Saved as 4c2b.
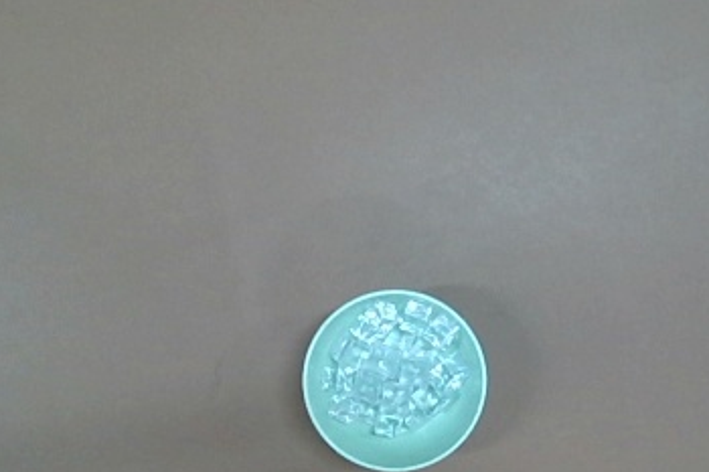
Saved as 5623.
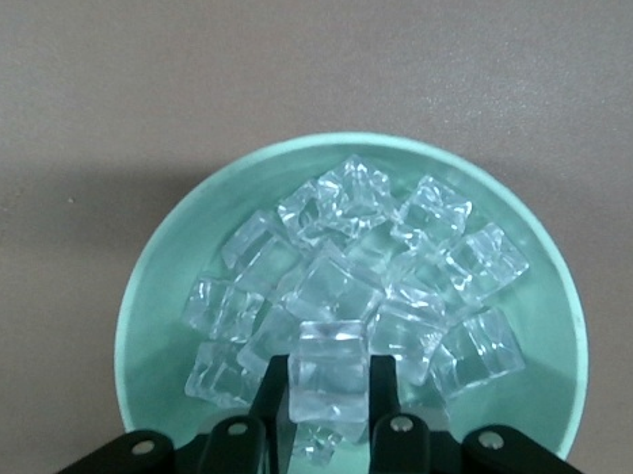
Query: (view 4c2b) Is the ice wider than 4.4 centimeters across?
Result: yes
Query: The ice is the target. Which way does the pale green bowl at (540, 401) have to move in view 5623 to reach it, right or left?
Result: left
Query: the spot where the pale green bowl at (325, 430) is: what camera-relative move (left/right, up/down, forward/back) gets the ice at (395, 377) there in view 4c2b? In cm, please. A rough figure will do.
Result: 5 centimeters left / 4 centimeters down / 2 centimeters back
